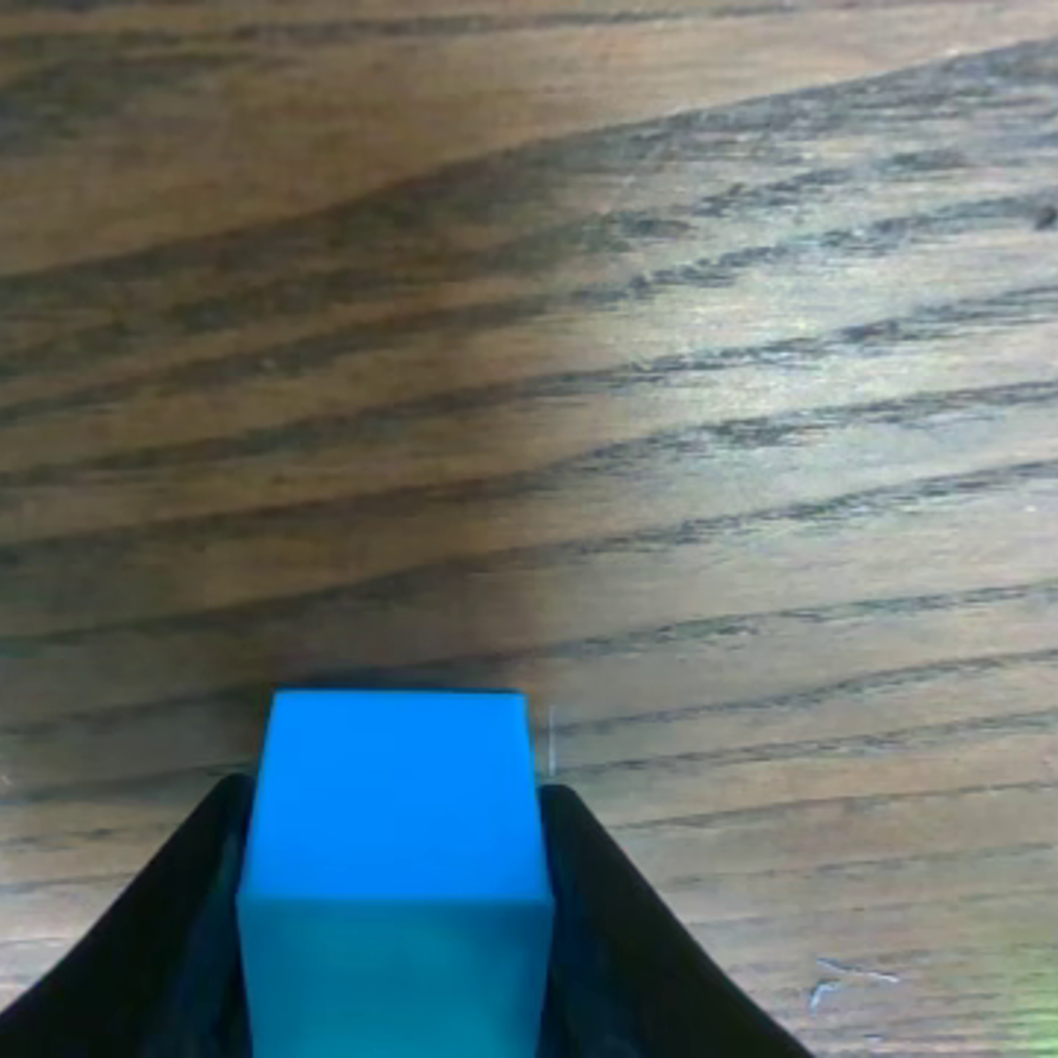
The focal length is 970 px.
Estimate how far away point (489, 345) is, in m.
0.08
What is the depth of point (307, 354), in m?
0.08
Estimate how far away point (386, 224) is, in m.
0.08
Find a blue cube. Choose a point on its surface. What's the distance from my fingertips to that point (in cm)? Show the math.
Where the fingertips would meet: at (392, 834), depth: about 9.9 cm
Blue cube: at (398, 883), depth: about 7.7 cm
Ahead = object depth - fingertip depth = 7.7 - 9.9 = -2.2 cm
Right of the fingertips: about 0.0 cm
Down from the fingertips: about -0.3 cm
Straight-line distance = sqrt(ahead^2 + right^2 + down^2) = sqrt((-2.2)^2 + 0.0^2 + (-0.3)^2) = 2.2 cm
